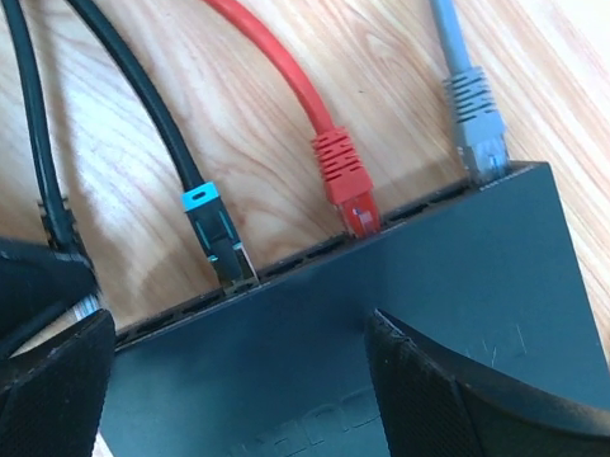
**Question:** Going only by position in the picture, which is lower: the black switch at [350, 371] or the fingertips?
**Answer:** the black switch at [350, 371]

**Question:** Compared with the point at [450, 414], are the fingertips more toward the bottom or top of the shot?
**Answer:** top

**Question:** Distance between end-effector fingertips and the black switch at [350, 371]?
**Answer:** 39 millimeters

